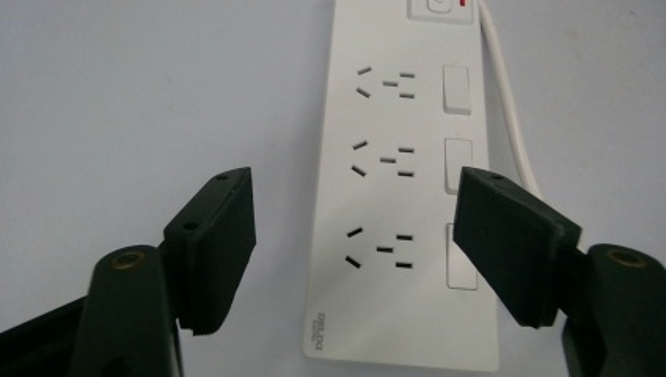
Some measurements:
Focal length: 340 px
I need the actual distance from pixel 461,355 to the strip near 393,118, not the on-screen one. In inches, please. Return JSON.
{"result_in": 4.5}

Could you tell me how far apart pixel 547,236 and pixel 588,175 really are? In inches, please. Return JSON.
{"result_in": 6.2}

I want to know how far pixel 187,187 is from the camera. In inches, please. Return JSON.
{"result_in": 7.4}

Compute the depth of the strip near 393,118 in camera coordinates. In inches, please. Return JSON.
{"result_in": 6.9}

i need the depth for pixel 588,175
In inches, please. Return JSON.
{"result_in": 7.6}

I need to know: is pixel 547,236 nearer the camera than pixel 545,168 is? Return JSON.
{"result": true}

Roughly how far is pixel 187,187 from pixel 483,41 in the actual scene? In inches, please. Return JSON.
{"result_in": 7.9}

